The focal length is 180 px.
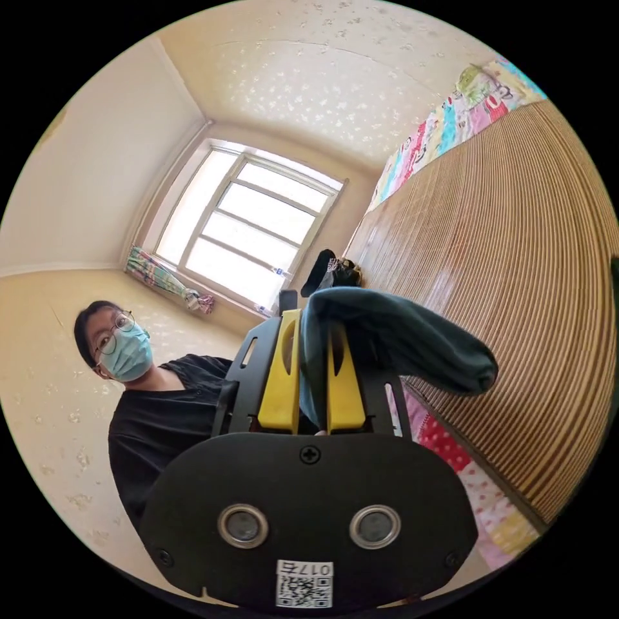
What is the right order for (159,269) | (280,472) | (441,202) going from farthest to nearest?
(159,269) > (441,202) > (280,472)

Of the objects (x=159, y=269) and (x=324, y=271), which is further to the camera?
(x=159, y=269)

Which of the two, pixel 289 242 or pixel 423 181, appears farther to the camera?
pixel 289 242

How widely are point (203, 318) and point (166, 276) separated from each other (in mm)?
782

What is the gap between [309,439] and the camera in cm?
4.8

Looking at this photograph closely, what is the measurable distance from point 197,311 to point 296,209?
196.4 cm

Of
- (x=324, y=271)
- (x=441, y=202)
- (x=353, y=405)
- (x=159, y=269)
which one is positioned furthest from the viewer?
(x=159, y=269)

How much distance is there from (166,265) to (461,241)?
10.574 ft

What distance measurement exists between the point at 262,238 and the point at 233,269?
1.931 feet

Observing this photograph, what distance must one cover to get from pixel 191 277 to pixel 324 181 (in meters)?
2.353

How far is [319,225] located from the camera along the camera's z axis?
7.141 ft

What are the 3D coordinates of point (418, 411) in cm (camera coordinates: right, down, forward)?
(20.7, 18.3, 27.9)

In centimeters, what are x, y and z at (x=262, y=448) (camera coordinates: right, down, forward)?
(-1.4, 4.0, 4.5)

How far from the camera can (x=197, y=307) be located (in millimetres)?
2081

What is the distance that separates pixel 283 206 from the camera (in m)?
2.264

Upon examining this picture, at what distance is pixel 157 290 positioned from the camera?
2.035m

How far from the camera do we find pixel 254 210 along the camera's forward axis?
2.255 metres

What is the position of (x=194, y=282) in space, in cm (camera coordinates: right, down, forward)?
(-163.0, -47.0, 220.7)

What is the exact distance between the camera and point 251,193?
220.9cm

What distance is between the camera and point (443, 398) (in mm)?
247

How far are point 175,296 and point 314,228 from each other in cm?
213.9

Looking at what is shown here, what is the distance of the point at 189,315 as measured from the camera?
2.061 metres

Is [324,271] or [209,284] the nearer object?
[324,271]
